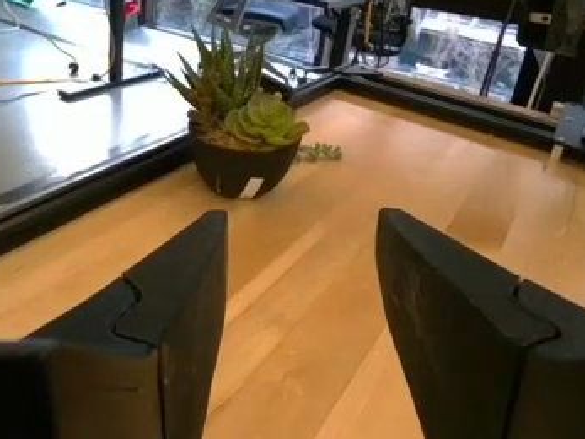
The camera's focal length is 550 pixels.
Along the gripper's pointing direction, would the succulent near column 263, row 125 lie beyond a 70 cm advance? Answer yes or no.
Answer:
No.
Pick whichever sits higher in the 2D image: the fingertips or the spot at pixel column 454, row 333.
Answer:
The fingertips.
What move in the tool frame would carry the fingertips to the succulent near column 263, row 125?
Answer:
0.5 cm to the left, then 9.1 cm down, then 34.7 cm forward.
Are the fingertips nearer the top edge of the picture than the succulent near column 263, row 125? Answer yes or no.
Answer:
No.
